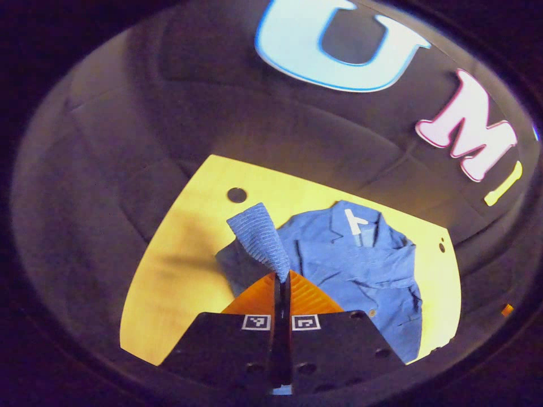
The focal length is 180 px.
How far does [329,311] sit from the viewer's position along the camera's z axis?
83 mm

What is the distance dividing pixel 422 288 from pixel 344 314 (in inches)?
24.92

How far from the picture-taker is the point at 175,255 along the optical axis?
34.9cm

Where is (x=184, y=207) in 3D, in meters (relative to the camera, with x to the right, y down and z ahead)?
(-0.226, 0.010, 0.432)

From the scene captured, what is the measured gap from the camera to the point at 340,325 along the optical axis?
62 mm

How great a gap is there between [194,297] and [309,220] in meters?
0.34

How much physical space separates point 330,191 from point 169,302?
1.873 feet

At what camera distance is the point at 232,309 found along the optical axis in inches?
3.48

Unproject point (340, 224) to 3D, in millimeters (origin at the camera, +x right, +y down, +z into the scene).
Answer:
(187, 64, 465)

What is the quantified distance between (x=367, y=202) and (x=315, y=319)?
1.981ft

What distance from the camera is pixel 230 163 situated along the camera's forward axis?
1.766ft

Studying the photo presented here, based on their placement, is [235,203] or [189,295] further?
[235,203]

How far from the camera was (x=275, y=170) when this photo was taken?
1.843ft

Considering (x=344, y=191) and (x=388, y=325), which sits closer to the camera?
(x=388, y=325)

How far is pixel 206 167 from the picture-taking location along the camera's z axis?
1.688 feet

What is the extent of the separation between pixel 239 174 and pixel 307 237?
28.6 centimetres

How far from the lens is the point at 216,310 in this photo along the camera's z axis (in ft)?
0.95

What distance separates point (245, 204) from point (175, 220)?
7.41 inches

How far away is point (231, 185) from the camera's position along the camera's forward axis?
1.645 ft

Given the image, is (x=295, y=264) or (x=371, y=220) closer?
(x=295, y=264)

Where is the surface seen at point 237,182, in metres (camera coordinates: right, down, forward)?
(-0.097, -0.070, 0.512)
